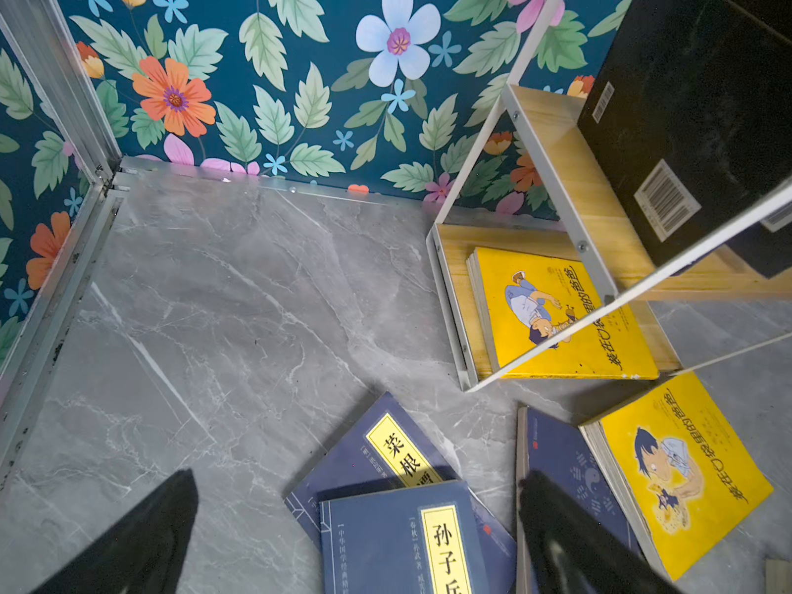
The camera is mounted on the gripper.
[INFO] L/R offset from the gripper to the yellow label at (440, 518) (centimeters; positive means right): +7.1
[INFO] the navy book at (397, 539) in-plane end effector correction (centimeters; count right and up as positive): +3.3, -20.0
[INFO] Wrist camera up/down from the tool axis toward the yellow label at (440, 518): down
